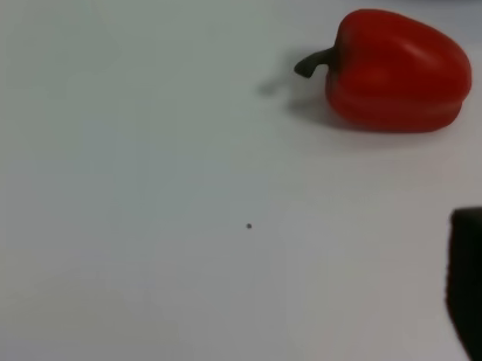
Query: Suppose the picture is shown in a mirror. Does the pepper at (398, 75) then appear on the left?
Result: Yes
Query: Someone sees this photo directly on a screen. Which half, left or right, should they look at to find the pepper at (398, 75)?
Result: Right
